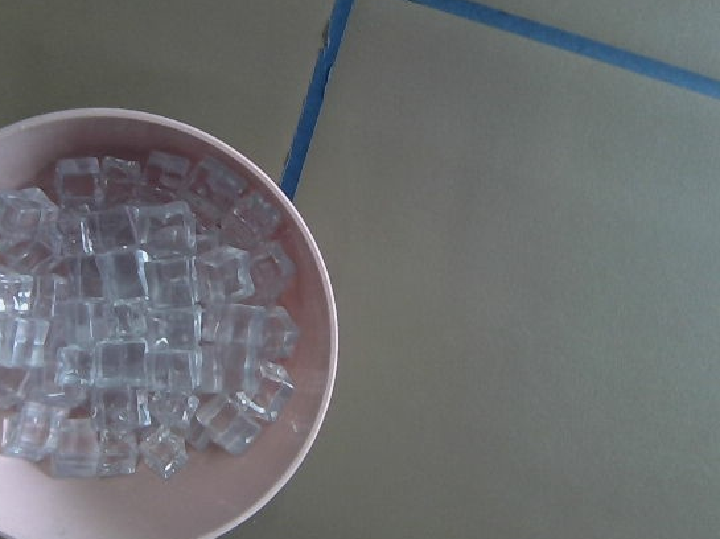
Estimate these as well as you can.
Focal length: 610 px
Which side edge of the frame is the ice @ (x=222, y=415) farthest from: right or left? Right.
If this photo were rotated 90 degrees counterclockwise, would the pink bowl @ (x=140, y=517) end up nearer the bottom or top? Bottom.
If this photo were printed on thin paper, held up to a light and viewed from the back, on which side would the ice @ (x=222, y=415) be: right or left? Right.
